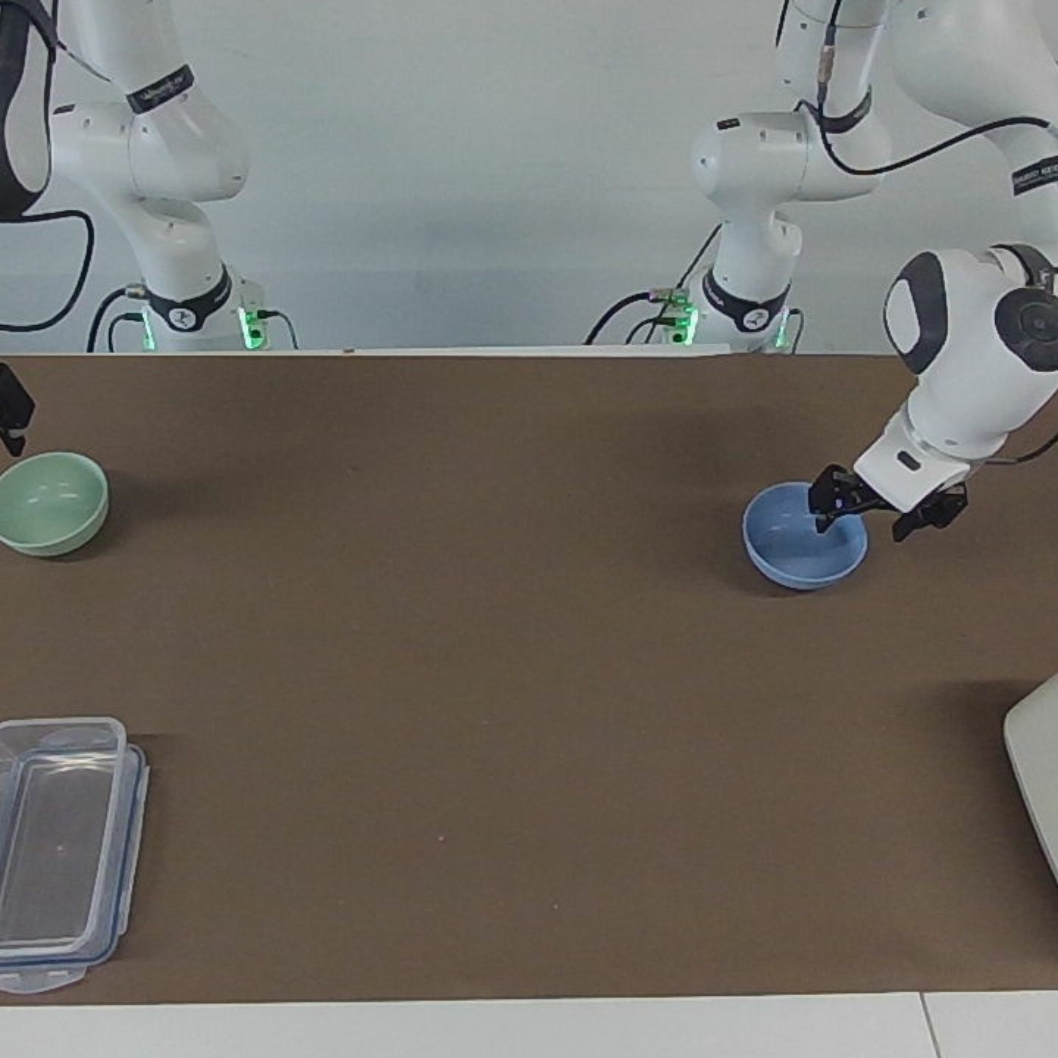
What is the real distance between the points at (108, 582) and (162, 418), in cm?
25.4
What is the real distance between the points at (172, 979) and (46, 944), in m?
0.120
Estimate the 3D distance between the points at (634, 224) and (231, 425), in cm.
104.5
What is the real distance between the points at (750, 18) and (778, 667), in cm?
113.0
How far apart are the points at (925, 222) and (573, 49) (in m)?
0.840
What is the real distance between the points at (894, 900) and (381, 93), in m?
1.445
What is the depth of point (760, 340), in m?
1.353
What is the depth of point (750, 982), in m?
0.794
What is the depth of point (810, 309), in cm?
203.4
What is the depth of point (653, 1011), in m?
0.781
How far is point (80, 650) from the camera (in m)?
0.974
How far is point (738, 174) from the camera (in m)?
1.123
